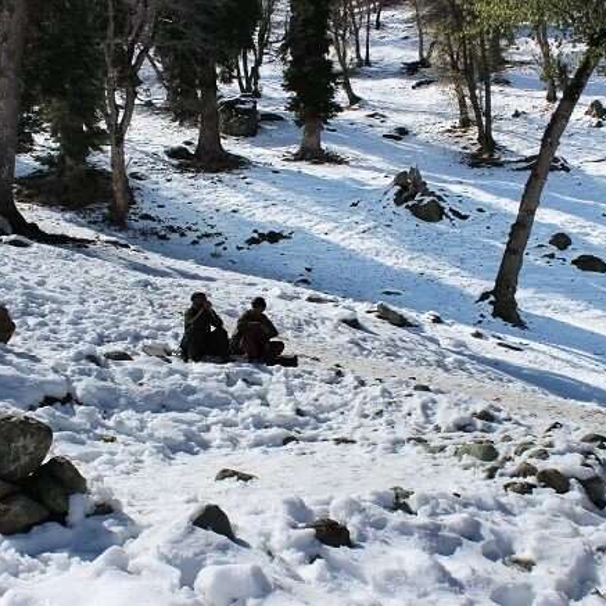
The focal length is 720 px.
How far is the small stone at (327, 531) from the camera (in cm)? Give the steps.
Endpoints: (306, 526), (352, 539)
Physical size ≈ 32.5 cm
Size in the image = √((352 - 306)² + (539 - 526)²) = 48 px
Distance from the camera = focal length · physical size / size in the image = 720 · 32.5 / 48 = 487.5 cm
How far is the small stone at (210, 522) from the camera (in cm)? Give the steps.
Endpoints: (190, 521), (236, 538)
Physical size ≈ 32.0 cm
Size in the image = √((236 - 190)² + (538 - 521)²) = 49 px
Distance from the camera = focal length · physical size / size in the image = 720 · 32.0 / 49 = 470.2 cm
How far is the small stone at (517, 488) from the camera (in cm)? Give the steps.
Endpoints: (504, 484), (534, 489)
Physical size ≈ 25.5 cm
Size in the image = √((534 - 504)² + (489 - 484)²) = 30 px
Distance from the camera = focal length · physical size / size in the image = 720 · 25.5 / 30 = 612.0 cm
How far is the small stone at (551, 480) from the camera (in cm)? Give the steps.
Endpoints: (536, 473), (570, 487)
Physical size ≈ 31.8 cm
Size in the image = √((570 - 536)² + (487 - 473)²) = 37 px
Distance from the camera = focal length · physical size / size in the image = 720 · 31.8 / 37 = 618.8 cm
